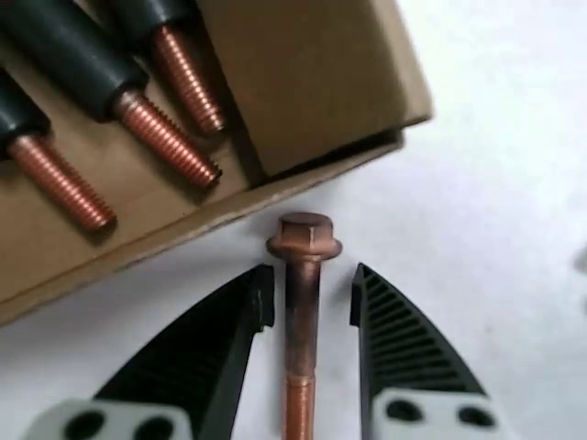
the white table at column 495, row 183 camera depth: 134 millimetres
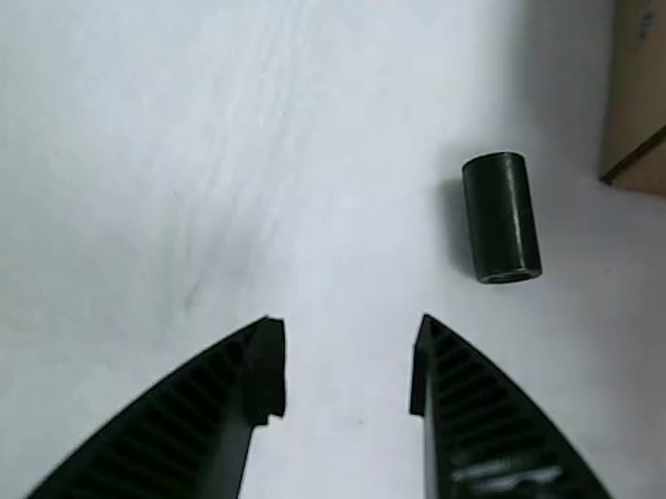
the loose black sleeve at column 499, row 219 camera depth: 188 millimetres
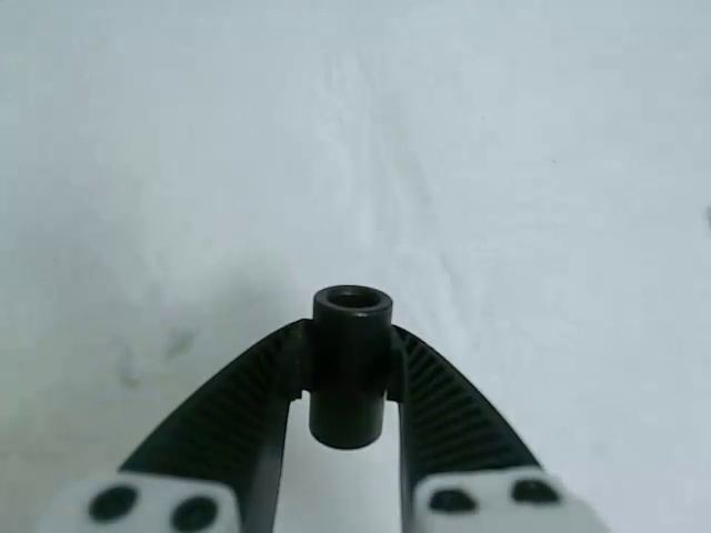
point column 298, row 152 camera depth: 195 millimetres
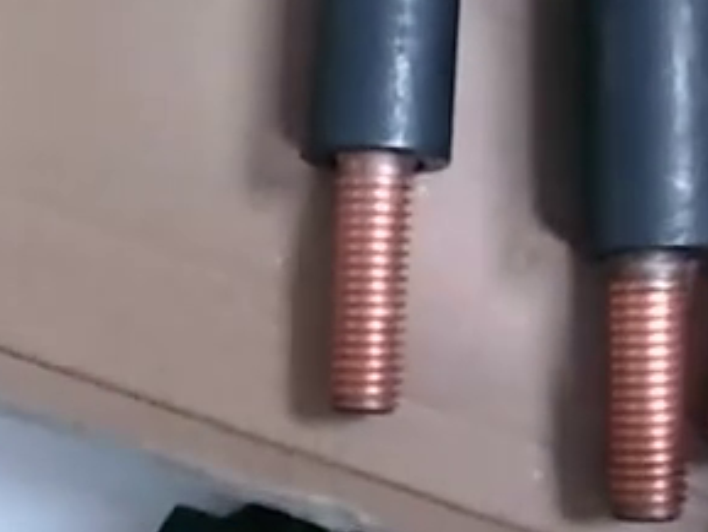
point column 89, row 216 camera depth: 142 millimetres
